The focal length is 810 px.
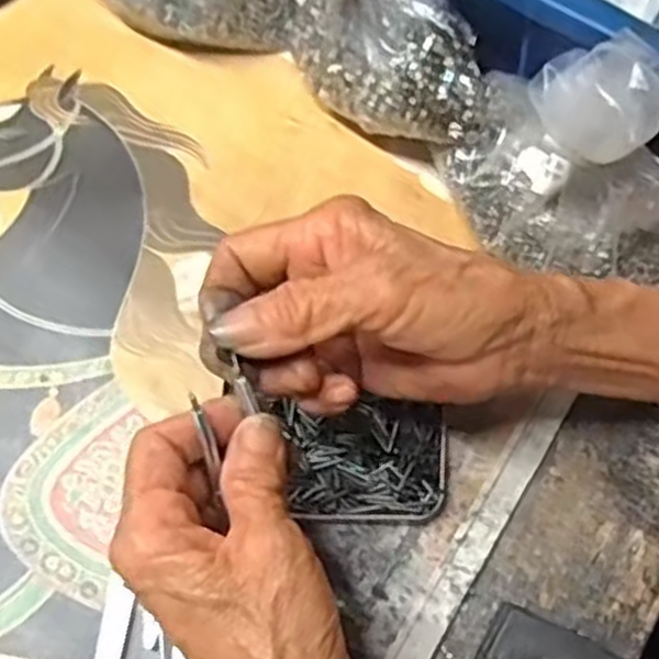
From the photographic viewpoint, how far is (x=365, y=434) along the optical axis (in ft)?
1.129

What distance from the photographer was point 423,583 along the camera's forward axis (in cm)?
32.1

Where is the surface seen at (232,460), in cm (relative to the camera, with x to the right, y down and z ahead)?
(-3.1, 4.4, 27.0)

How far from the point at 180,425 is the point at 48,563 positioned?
0.119 meters

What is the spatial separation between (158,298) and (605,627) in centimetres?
24.5

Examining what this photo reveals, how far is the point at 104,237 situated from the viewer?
0.405m

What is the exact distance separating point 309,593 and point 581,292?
0.140 metres

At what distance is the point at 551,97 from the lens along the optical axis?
0.962 feet

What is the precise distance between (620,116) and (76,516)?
265 millimetres

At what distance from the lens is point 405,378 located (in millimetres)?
295

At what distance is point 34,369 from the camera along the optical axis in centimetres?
38.1

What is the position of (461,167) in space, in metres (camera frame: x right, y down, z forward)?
(0.061, -0.071, 0.378)

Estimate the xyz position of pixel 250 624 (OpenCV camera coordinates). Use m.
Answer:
(-0.023, 0.086, 0.229)

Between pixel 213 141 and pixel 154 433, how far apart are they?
0.194 meters

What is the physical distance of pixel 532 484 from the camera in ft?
1.091

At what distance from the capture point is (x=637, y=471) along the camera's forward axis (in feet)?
1.086

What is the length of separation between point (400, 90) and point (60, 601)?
25.7 cm

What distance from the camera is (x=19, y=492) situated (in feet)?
1.178
